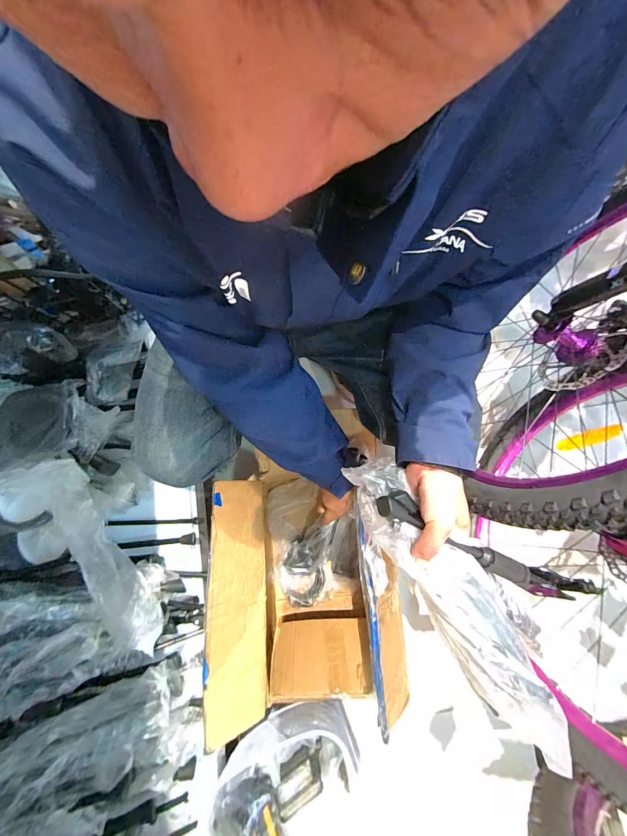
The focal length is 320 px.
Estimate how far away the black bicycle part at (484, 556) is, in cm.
38.6
